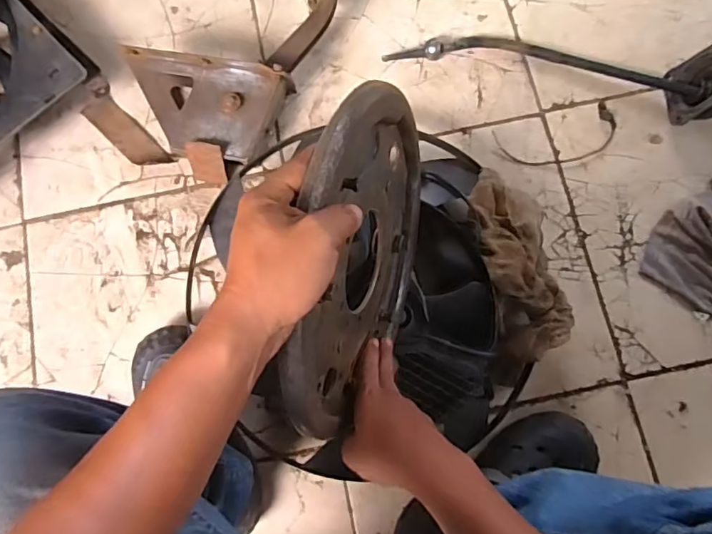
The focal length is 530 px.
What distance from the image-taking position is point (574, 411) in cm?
72.4

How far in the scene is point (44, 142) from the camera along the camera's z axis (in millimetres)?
787

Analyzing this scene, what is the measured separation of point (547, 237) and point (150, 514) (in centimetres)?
65.5

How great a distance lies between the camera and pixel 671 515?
0.406 m

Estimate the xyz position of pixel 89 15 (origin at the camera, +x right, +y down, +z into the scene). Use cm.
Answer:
(-43.6, -41.2, 82.9)

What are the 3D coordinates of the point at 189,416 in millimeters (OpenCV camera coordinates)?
(-87, 77, 278)

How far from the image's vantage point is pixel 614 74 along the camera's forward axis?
79.7cm

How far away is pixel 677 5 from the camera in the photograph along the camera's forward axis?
81.8 centimetres

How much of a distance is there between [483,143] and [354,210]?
509mm

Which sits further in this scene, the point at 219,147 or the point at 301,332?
the point at 219,147

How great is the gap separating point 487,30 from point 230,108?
1.381ft

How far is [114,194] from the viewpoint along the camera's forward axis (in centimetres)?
78.2

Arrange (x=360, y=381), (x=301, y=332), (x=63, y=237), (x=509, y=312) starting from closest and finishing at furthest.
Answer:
(x=301, y=332) < (x=360, y=381) < (x=509, y=312) < (x=63, y=237)

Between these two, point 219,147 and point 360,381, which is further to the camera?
point 219,147

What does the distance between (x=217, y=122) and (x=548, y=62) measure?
0.508m

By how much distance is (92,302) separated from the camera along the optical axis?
0.753 m

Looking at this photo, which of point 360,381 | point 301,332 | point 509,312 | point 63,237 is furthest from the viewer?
point 63,237

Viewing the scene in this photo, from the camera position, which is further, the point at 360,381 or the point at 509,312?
the point at 509,312

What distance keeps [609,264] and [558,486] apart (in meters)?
0.345

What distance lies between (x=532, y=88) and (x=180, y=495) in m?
0.748

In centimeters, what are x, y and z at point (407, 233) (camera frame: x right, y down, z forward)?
(5.6, -3.8, 57.9)

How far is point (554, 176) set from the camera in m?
0.782

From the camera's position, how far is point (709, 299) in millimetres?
732
